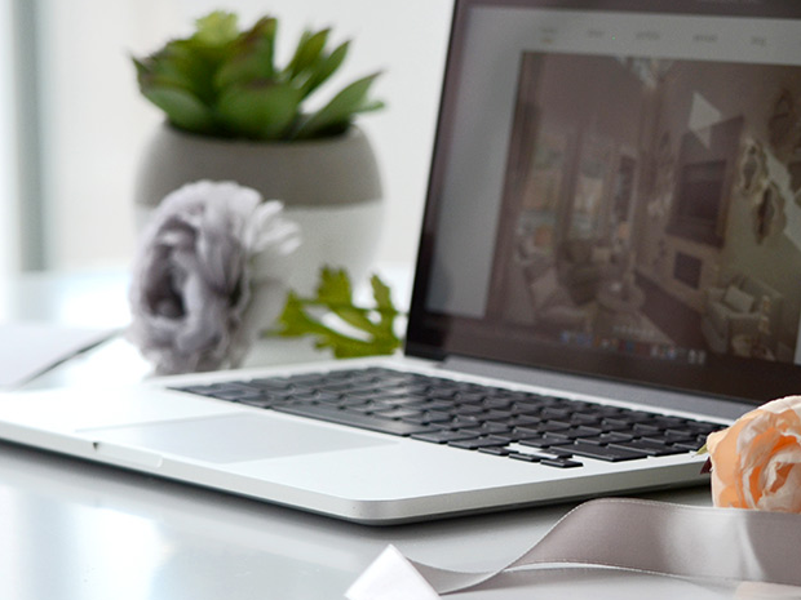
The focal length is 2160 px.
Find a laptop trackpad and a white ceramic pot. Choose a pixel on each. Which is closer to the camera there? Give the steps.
Laptop trackpad: at (230, 438), depth: about 82.0 cm
White ceramic pot: at (287, 180), depth: about 115.9 cm
Depths: 82.0 < 115.9
Answer: laptop trackpad
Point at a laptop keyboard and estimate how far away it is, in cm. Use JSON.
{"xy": [470, 413], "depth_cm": 87.2}
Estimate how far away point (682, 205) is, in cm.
94.5
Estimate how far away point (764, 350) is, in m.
0.910
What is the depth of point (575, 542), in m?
0.696
